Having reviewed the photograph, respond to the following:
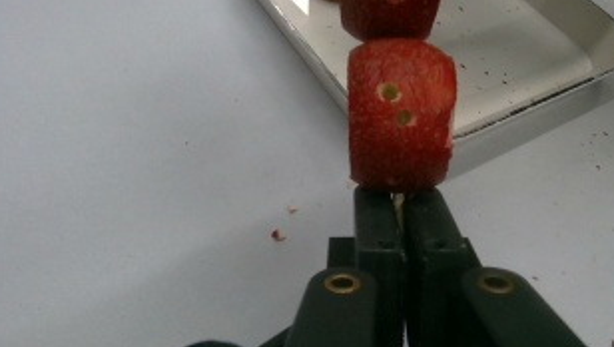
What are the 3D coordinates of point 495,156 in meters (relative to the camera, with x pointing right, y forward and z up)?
(0.074, 0.164, 0.007)

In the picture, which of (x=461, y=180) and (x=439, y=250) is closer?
(x=439, y=250)

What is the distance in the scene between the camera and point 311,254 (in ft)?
0.44

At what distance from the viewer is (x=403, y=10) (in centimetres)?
8.2

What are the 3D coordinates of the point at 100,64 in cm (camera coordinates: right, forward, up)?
(-7.9, 17.5, 4.2)

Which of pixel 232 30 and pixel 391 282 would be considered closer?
pixel 391 282

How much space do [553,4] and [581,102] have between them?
63 millimetres

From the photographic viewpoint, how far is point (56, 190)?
141 millimetres

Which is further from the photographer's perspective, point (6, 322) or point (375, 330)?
point (6, 322)

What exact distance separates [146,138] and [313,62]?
66 mm

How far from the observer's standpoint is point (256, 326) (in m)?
0.12

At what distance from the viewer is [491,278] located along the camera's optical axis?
67 millimetres

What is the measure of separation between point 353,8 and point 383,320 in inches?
2.35

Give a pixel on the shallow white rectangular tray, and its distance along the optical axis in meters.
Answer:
[565, 34], 0.213 meters

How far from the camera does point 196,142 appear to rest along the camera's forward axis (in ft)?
0.51

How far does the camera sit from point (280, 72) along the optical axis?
0.595ft

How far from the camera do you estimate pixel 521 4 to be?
0.738ft

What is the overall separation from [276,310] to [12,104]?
0.12 meters
